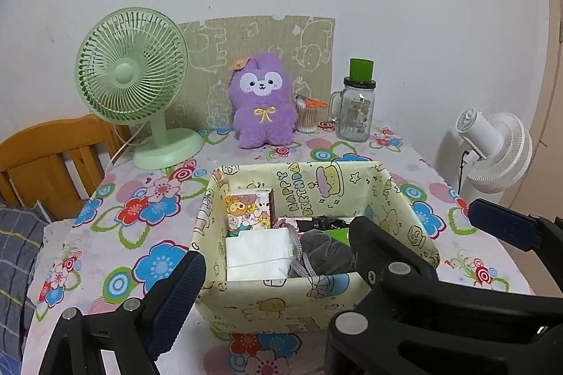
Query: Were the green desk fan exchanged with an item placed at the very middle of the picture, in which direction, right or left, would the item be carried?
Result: left
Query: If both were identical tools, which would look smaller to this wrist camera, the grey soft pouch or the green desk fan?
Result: the green desk fan
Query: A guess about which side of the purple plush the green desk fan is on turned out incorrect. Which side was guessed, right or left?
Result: right
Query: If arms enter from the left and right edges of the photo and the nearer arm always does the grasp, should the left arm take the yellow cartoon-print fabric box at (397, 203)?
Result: no
